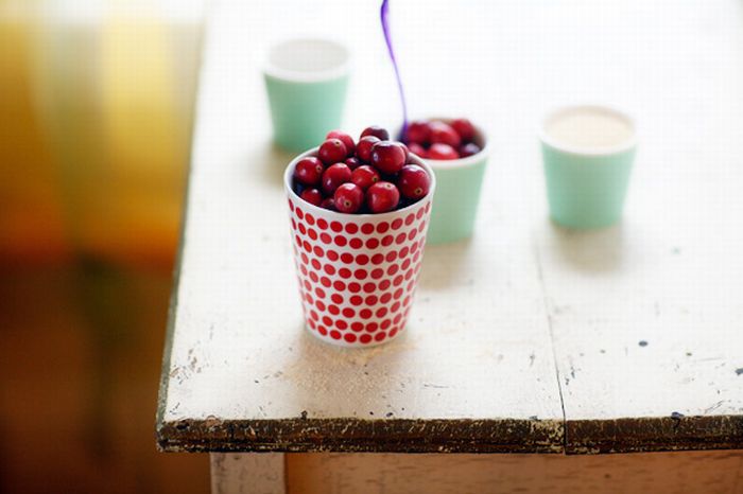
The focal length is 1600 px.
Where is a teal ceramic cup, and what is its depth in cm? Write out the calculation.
Position in the image: (587, 164)
Endpoints: (584, 228), (590, 105)
Span in pixels = sqrt((590 - 584)^2 + (228 - 105)^2) = 123 px
Real span ≈ 7.7 cm
Depth = focal length * real span / span in pixels = 1600 * 7.7 / 123 = 100.2 cm
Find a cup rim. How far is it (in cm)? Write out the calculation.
Position in the image: (356, 215)
Endpoints: (283, 186), (432, 196)
Span in pixels = sqrt((432 - 283)^2 + (196 - 186)^2) = 149 px
Real span ≈ 8.2 cm
Depth = focal length * real span / span in pixels = 1600 * 8.2 / 149 = 88.1 cm
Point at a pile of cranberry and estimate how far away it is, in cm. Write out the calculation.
Position in the image: (361, 174)
Endpoints: (294, 173), (430, 178)
Span in pixels = sqrt((430 - 294)^2 + (178 - 173)^2) = 136 px
Real span ≈ 7.4 cm
Depth = focal length * real span / span in pixels = 1600 * 7.4 / 136 = 87.1 cm
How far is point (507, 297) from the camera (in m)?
0.957
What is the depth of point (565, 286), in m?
0.964
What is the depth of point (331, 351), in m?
0.914
